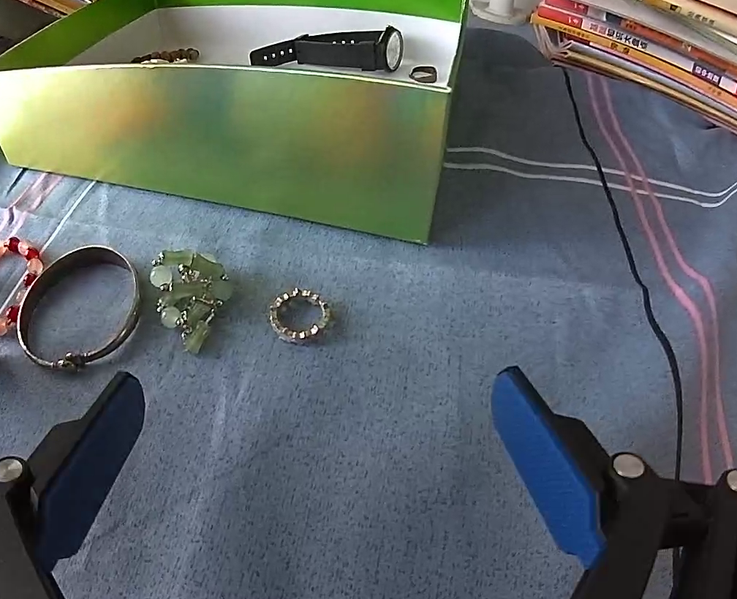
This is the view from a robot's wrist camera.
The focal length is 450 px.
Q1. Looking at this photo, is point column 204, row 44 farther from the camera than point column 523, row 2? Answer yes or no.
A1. No.

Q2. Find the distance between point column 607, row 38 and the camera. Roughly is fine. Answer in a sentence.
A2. Point column 607, row 38 is at a depth of 0.29 meters.

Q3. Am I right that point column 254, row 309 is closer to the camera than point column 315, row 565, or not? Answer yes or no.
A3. No.

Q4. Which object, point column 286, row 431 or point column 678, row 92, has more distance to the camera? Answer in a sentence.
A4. Of point column 286, row 431 and point column 678, row 92, the more distant from the viewpoint is point column 678, row 92.

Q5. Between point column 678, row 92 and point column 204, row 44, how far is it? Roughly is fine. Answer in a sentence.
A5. Point column 204, row 44 and point column 678, row 92 sit about 0.41 meters from each other.

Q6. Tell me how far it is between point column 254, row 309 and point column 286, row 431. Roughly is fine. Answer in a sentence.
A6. From point column 254, row 309 to point column 286, row 431 it is 0.05 meters.

